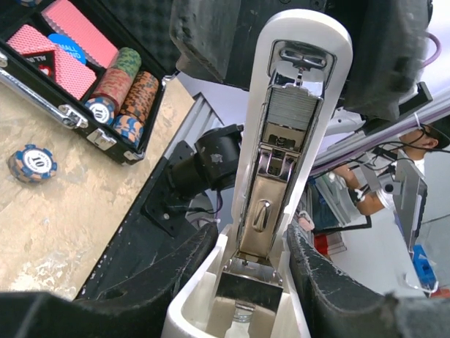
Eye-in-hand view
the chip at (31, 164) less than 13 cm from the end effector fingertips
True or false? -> False.
